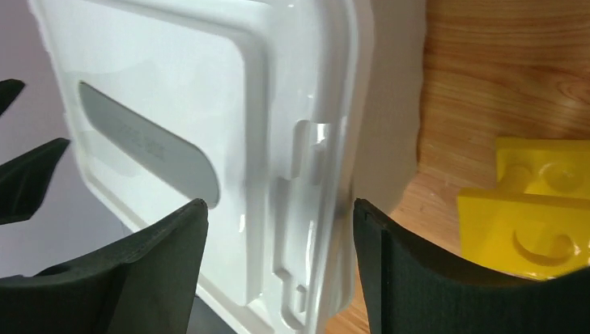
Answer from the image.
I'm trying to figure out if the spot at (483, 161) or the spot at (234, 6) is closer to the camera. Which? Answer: The spot at (483, 161) and the spot at (234, 6) differ in depth, and the closer of them is the spot at (234, 6).
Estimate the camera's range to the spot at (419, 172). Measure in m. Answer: The distance between the lens and the spot at (419, 172) is 0.278 m.
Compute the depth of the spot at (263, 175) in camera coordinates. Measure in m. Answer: The estimated depth of the spot at (263, 175) from the camera is 0.151 m.
